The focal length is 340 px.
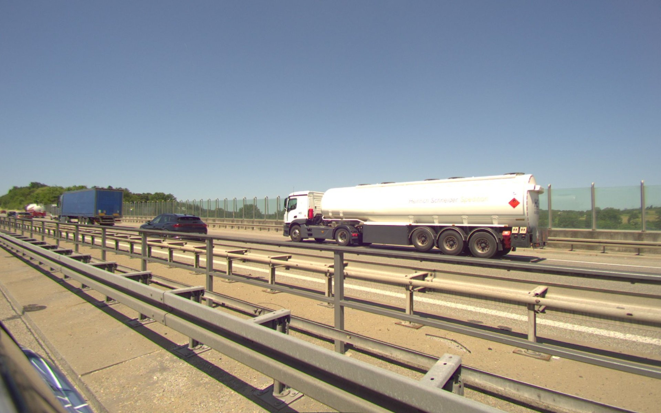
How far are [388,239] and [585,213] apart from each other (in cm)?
790

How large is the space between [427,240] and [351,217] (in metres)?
4.63

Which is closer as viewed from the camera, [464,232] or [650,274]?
[650,274]

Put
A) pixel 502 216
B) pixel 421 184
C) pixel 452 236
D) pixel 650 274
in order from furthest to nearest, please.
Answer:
pixel 421 184
pixel 452 236
pixel 502 216
pixel 650 274

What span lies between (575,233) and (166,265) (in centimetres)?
1315

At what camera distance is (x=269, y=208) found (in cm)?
3701

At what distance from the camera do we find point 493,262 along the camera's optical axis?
1255cm

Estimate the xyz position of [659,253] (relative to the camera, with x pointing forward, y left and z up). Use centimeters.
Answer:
(1646, -1601, -224)

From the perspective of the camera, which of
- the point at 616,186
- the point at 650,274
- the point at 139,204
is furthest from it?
the point at 139,204

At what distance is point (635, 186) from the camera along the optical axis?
56.7 ft

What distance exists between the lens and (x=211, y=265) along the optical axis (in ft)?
32.5

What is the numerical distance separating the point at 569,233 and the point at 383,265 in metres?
7.12

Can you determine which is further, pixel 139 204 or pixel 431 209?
pixel 139 204

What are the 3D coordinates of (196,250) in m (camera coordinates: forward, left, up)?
(7.57, 2.85, -0.97)

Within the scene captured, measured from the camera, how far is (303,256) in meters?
13.2

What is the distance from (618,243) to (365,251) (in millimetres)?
12316

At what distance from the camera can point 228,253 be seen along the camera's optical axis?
7.42 metres

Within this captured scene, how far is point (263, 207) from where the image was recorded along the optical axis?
1451 inches

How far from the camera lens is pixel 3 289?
20.4ft

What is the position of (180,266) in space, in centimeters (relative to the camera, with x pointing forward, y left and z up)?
(913, 385, -158)

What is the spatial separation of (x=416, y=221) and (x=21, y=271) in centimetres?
1384

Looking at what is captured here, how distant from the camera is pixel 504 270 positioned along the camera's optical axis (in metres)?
10.5

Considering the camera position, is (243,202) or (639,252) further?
(243,202)
